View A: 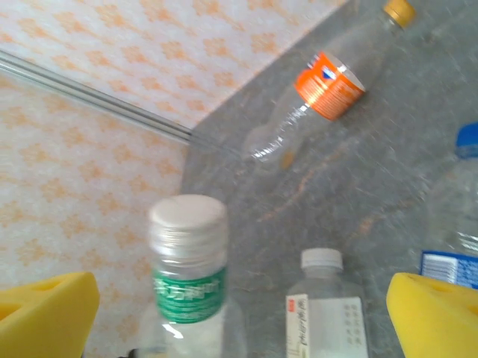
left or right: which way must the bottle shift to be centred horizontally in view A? left
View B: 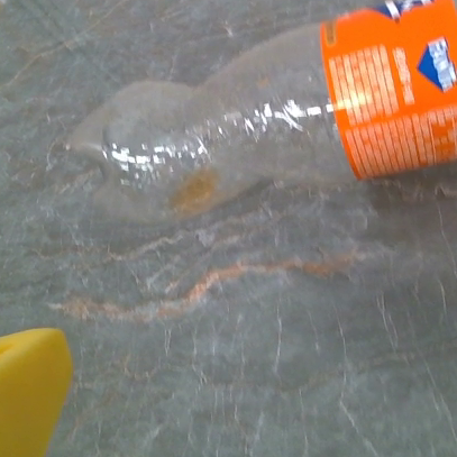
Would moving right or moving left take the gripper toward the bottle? right
